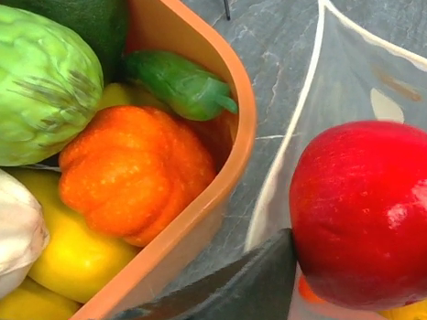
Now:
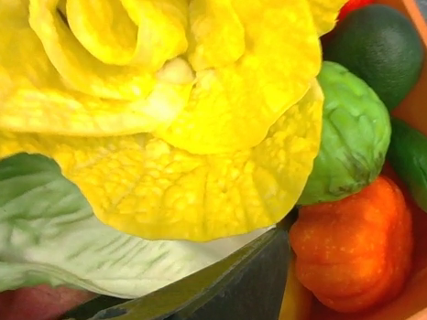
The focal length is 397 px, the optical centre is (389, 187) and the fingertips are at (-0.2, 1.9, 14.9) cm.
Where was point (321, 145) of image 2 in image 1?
out of view
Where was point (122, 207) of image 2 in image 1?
out of view
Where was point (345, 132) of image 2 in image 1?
[1, 60]
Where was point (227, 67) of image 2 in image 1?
out of view
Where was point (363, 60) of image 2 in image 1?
out of view
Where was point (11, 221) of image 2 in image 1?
out of view
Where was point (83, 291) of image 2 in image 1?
out of view
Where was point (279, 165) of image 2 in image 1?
out of view
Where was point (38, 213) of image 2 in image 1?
out of view
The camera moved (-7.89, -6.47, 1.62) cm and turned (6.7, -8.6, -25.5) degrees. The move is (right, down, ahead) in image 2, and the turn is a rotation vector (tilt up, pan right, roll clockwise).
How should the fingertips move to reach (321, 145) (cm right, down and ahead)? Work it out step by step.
Same point in image 1: out of view, so can't triangulate
Depth by eye ≈ 16.6 cm
Right of the camera = (x − centre x) × depth ÷ focal length = (321 − 389) × 16.6 ÷ 397 = -2.8 cm
Down from the camera = (y − centre y) × depth ÷ focal length = (145 − 187) × 16.6 ÷ 397 = -1.8 cm
Offset = (right, down, depth) − fingertips = (-2.8, -1.8, 16.6) − (-0.2, 1.9, 14.9) = (-2.6, -3.7, 1.7) cm
Between the fingers? no
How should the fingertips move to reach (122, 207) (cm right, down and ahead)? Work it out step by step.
Same point in image 1: out of view, so can't triangulate
Depth by eye ≈ 13.0 cm
Right of the camera = (x − centre x) × depth ÷ focal length = (122 − 389) × 13.0 ÷ 397 = -8.7 cm
Down from the camera = (y − centre y) × depth ÷ focal length = (207 − 187) × 13.0 ÷ 397 = 0.7 cm
Offset = (right, down, depth) − fingertips = (-8.7, 0.7, 13.0) − (-0.2, 1.9, 14.9) = (-8.5, -1.2, -1.9) cm
Between the fingers? no
